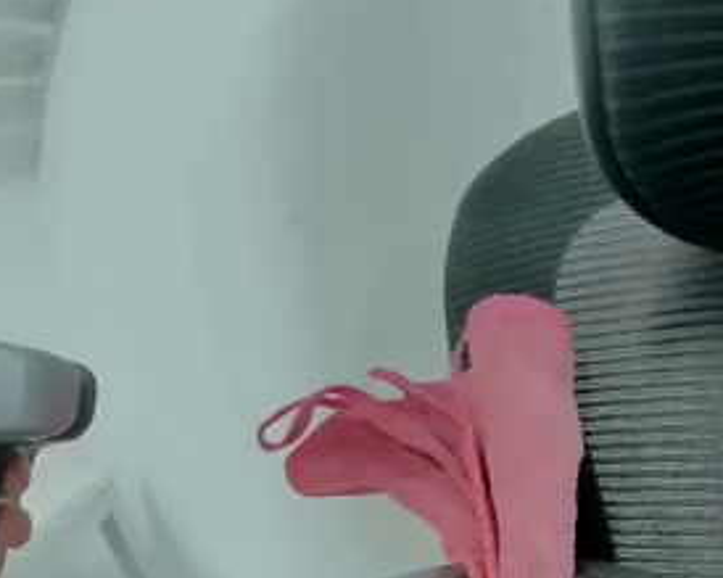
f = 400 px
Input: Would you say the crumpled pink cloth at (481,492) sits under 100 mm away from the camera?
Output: Yes
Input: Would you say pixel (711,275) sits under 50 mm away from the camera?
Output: No
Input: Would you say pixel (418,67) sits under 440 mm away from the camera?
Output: Yes
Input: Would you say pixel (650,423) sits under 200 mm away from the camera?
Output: Yes
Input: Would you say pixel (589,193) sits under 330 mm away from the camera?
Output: Yes
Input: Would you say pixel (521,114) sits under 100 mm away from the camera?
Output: No
